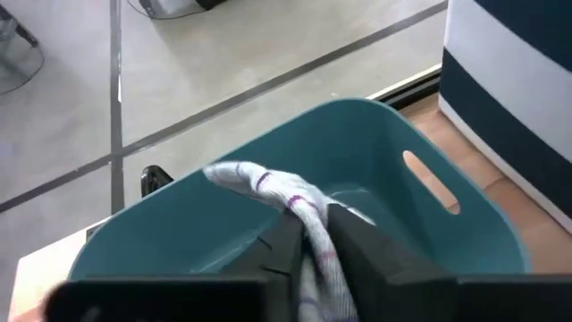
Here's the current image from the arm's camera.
The forward offset of the tall navy bin at <509, 81> from the gripper's fingertips along the tool axis is 5.6 inches.
Straight-line range from the fingertips to the teal bin at <384, 152>: 7.0 inches.
With respect to the gripper tips, the lateral displacement of the tall navy bin at <509, 81> is 6.6 inches to the right.
